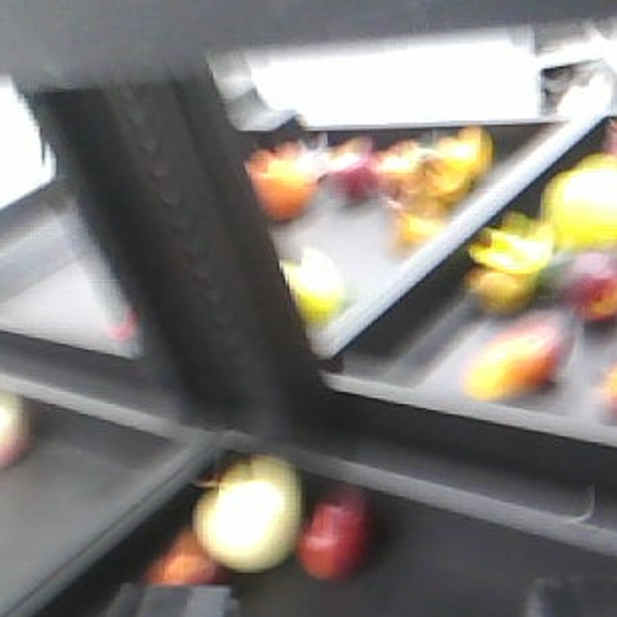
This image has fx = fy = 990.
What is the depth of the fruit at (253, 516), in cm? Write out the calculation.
True size ≈ 10.9 cm
Edge pixels: (213, 557), (297, 473)
Apparent size = sqrt((297 - 213)^2 + (557 - 473)^2) = 119 px
Distance = focal length * true size / apparent size = 990 * 10.9 / 119 = 90.7 cm
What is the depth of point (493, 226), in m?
1.270
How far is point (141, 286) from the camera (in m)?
0.973
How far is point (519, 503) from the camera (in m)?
0.863
